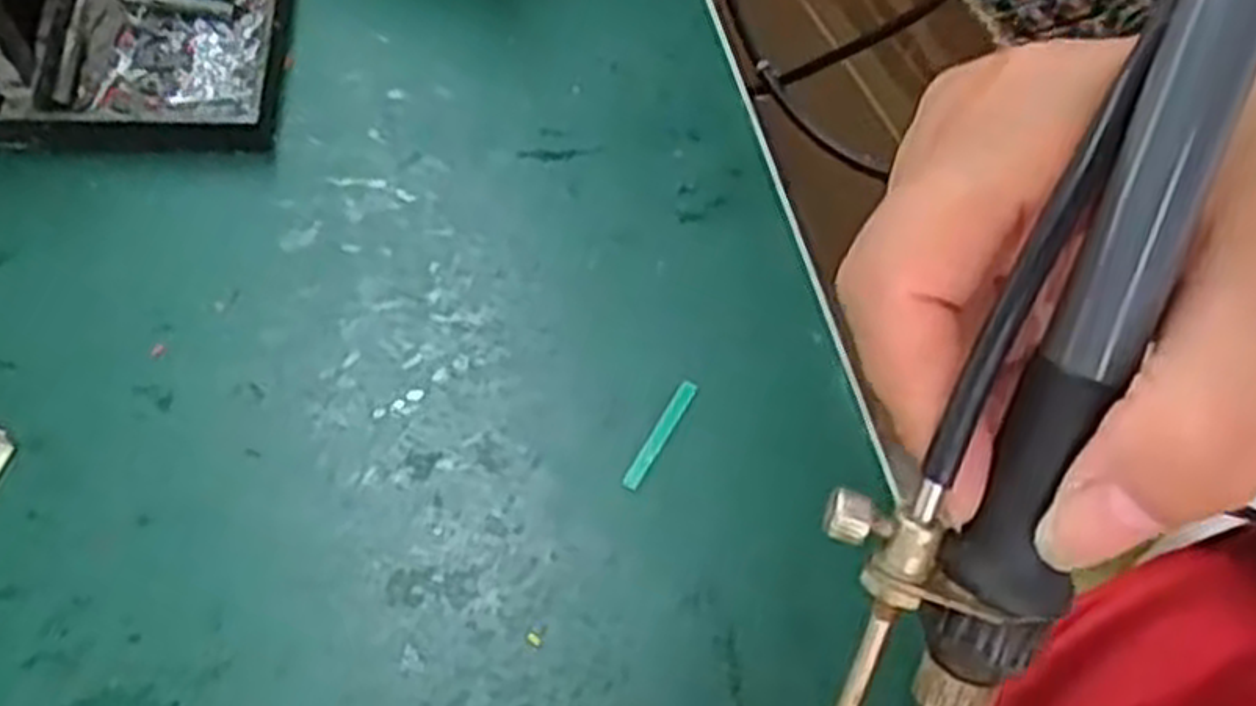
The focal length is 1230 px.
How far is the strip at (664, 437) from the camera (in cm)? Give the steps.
Endpoints: (693, 382), (626, 491)
True span: about 3.6 cm
Apparent span = sqrt((693 - 626)^2 + (491 - 382)^2) = 128 px
Distance = focal length * true span / apparent span = 1230 * 3.6 / 128 = 34.6 cm
